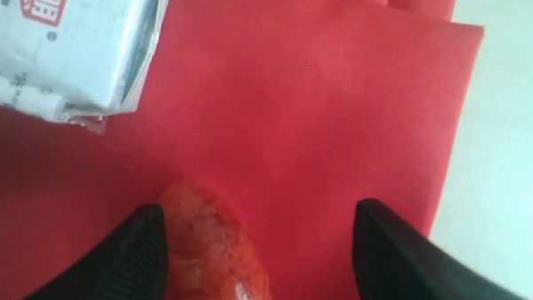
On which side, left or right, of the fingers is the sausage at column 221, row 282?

left

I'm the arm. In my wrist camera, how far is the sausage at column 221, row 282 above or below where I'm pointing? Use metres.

0.019 down

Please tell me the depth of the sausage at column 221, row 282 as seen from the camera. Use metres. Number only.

0.130

